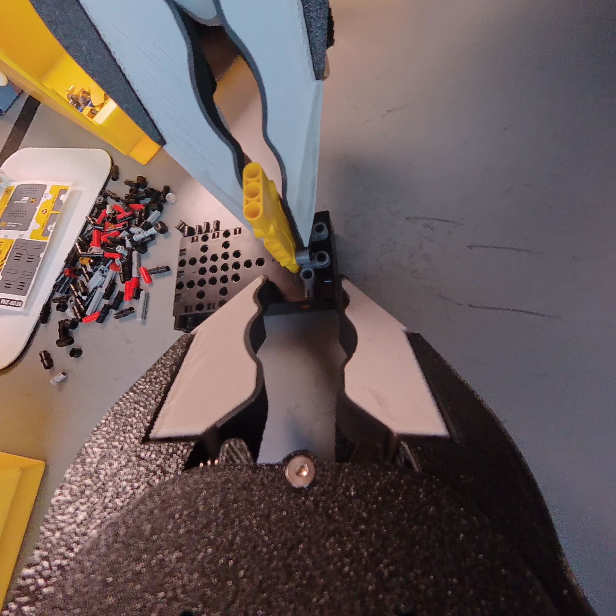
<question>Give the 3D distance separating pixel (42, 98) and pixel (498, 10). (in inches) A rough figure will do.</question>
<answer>Approximately 16 inches.</answer>
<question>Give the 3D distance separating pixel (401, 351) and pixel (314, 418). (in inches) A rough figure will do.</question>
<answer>Approximately 3 inches.</answer>
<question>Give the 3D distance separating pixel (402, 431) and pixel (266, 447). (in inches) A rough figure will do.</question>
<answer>Approximately 4 inches.</answer>
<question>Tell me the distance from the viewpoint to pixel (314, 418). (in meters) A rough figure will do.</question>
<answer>It's roughly 0.15 meters from the lens.</answer>
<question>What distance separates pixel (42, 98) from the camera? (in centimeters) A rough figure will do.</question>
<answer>It's about 25 centimeters away.</answer>
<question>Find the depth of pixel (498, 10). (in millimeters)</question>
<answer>196 millimeters, roughly.</answer>
